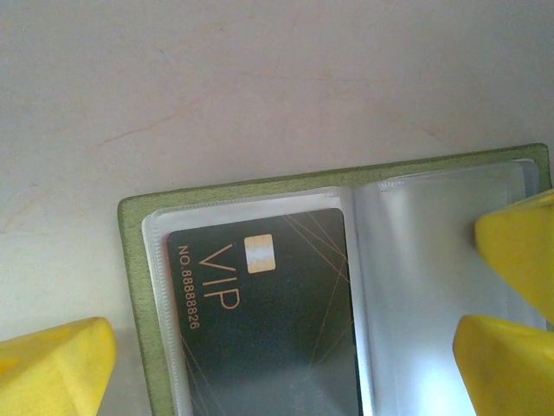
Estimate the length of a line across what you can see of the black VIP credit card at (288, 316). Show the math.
Physical size ~ 5.5 cm
Edges: (180, 327), (350, 311)
Size in pixels = sqrt((350 - 180)**2 + (327 - 311)**2) = 171 px
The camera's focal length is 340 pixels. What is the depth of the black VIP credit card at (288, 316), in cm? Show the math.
Distance from the camera = focal length * physical size / size in pixels = 340 * 5.5 / 171 = 10.9 cm
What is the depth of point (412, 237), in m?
0.123
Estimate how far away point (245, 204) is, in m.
0.109
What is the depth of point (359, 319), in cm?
11.6
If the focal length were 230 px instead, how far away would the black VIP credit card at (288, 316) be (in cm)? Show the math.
Distance from the camera = focal length * physical size / size in pixels = 230 * 5.5 / 171 = 7.4 cm
